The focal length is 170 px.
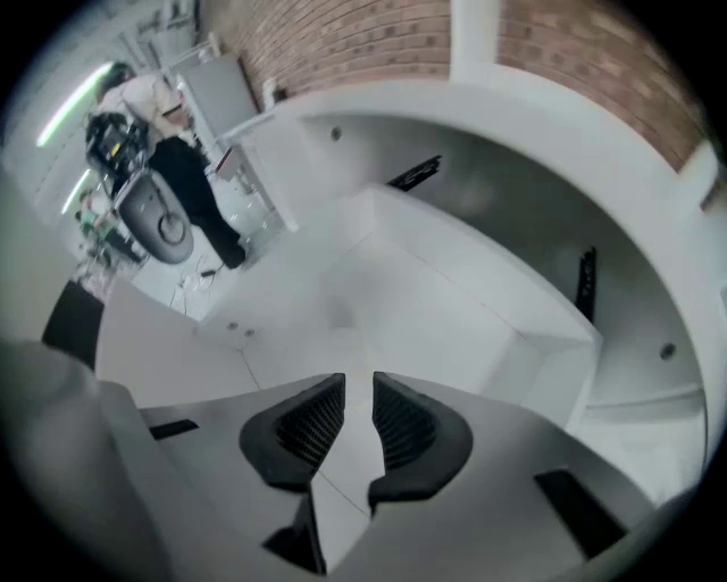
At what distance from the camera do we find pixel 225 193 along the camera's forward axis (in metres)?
1.756

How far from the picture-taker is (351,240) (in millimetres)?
251

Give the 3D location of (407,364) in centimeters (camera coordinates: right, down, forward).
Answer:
(5.2, 8.8, 18.0)

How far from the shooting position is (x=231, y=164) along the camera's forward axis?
3.032 ft

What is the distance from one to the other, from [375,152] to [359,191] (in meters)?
0.064

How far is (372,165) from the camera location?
0.214 m

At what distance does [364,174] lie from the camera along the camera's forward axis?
21.5 cm

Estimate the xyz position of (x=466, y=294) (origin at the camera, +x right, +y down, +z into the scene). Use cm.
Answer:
(14.0, 1.1, 20.6)

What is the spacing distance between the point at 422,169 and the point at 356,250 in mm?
212

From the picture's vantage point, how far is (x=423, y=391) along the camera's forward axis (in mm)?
75

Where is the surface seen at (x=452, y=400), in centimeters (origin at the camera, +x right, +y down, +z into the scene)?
(4.1, 5.1, 6.3)

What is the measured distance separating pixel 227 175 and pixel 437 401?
5.327 ft

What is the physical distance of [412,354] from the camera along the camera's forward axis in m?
0.185

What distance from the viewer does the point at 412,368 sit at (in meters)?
0.177

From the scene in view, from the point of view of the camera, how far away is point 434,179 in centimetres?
32.1

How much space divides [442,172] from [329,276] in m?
0.342
